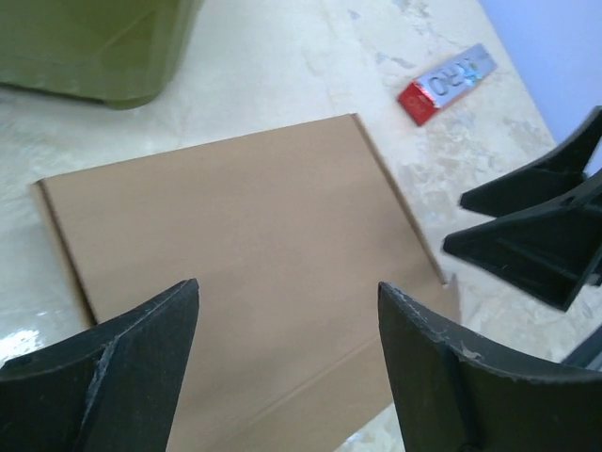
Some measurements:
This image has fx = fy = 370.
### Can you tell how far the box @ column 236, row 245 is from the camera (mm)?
250 millimetres

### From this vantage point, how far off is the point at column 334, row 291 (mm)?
272 millimetres

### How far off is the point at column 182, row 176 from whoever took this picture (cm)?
25.0 centimetres

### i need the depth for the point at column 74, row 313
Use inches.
9.9 inches

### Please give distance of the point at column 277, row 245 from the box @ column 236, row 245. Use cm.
3.0 centimetres

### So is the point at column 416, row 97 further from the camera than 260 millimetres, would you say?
yes

